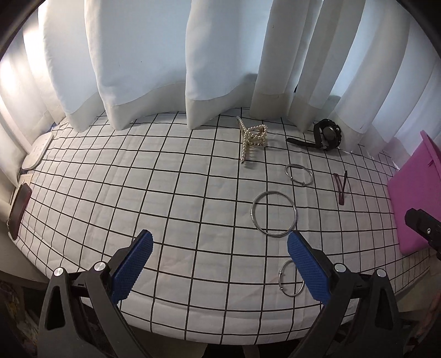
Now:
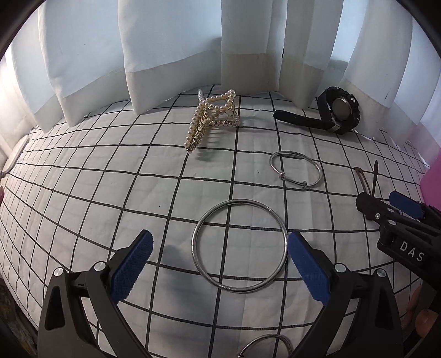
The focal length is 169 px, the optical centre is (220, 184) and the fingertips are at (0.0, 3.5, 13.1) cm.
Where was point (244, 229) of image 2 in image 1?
[275, 206]
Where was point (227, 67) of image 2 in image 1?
[256, 101]
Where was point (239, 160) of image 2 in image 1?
[268, 168]
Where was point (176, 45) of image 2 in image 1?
[227, 83]
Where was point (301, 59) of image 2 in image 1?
[307, 100]
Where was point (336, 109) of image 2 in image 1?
[325, 133]
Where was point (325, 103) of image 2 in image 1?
[319, 129]
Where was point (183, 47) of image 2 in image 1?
[230, 84]
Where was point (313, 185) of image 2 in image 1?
[308, 184]
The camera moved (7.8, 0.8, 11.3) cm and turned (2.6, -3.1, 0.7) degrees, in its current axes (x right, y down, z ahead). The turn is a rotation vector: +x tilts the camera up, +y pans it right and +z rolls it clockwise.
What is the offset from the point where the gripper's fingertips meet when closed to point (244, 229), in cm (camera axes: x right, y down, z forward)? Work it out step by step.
Match in image 1: (275, 206)
Lens distortion: too large to triangulate
Estimated depth ≈ 12.4 cm
Right of the camera = (x - centre x) · depth / focal length = (244 - 220) · 12.4 / 169 = 1.8 cm
Down from the camera = (y - centre y) · depth / focal length = (229 - 184) · 12.4 / 169 = 3.3 cm
Offset = (right, down, depth) - fingertips = (1.8, 3.3, 12.4) - (0.0, 3.5, 13.1) = (1.8, -0.2, -0.7) cm
Between the fingers? yes
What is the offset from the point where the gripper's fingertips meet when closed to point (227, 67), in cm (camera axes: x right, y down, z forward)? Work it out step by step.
Match in image 1: (256, 101)
Lens distortion: too large to triangulate
Estimated depth ≈ 19.2 cm
Right of the camera ≈ 1.0 cm
Down from the camera ≈ -16.1 cm
Offset = (right, down, depth) - fingertips = (1.0, -16.1, 19.2) - (0.0, 3.5, 13.1) = (1.0, -19.6, 6.1) cm
Between the fingers? no
